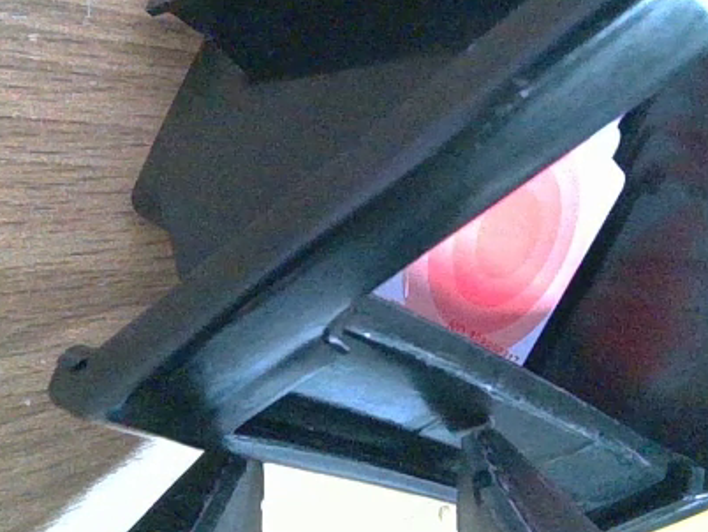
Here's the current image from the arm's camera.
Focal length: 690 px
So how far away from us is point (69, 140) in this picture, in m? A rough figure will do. 0.09 m.
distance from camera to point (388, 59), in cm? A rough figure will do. 7 cm.
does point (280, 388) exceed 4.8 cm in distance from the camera Yes.
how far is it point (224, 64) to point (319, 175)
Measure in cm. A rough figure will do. 4 cm.
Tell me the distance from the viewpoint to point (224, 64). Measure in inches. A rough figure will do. 4 in.
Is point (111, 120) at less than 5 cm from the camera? No.
